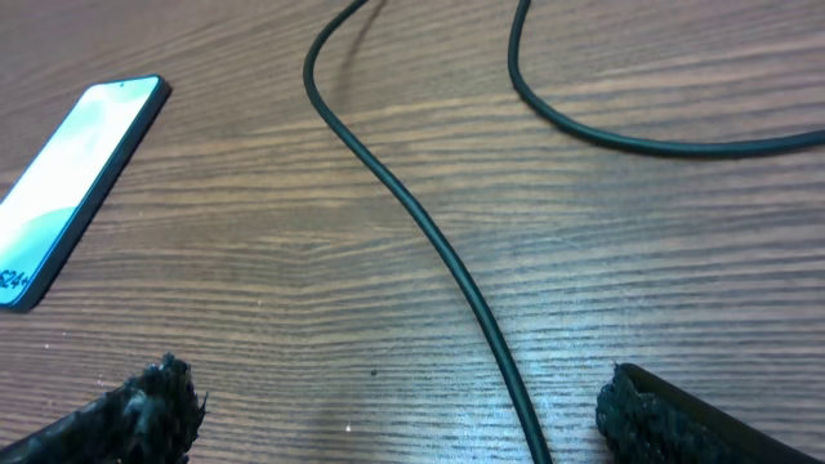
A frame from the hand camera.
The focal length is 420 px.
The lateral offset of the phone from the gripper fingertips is 20 centimetres to the left.
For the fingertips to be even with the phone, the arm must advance 15 centimetres.
